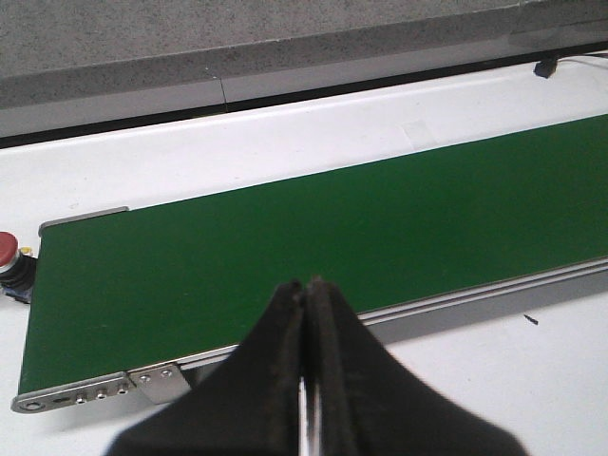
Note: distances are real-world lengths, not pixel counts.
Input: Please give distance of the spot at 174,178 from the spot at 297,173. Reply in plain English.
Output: The real-world distance between the spot at 174,178 and the spot at 297,173 is approximately 0.142 meters.
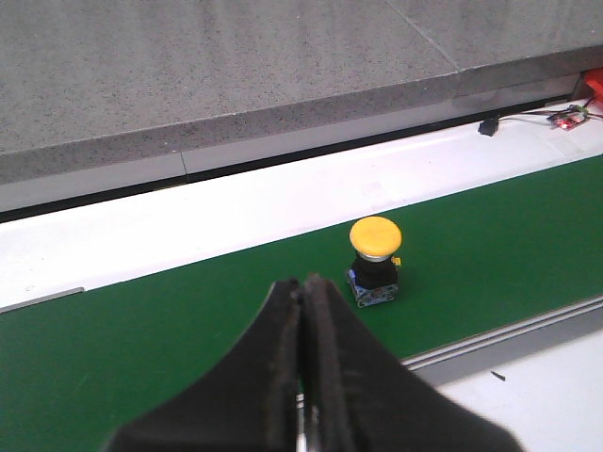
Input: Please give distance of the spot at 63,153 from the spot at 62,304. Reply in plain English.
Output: The real-world distance between the spot at 63,153 and the spot at 62,304 is approximately 0.205 meters.
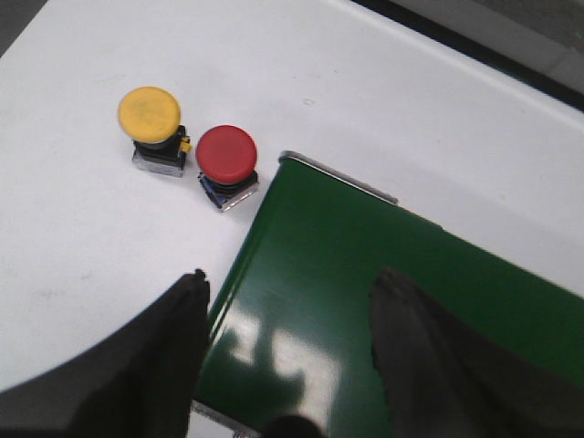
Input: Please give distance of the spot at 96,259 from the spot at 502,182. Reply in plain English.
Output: The real-world distance between the spot at 96,259 and the spot at 502,182 is approximately 0.328 meters.
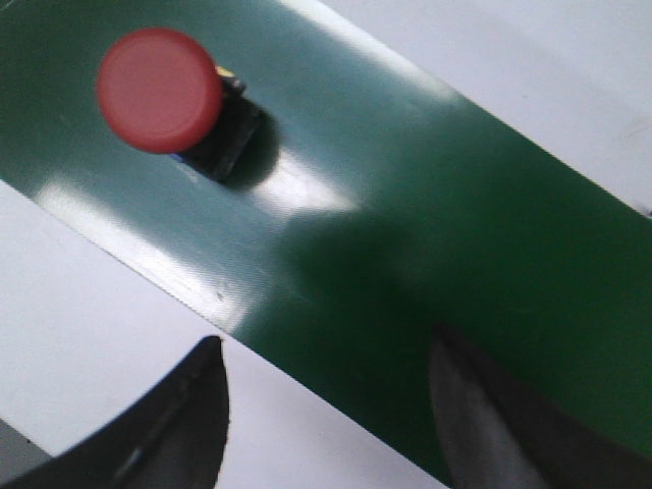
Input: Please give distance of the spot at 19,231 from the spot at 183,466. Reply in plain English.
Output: The real-world distance between the spot at 19,231 and the spot at 183,466 is approximately 0.272 meters.
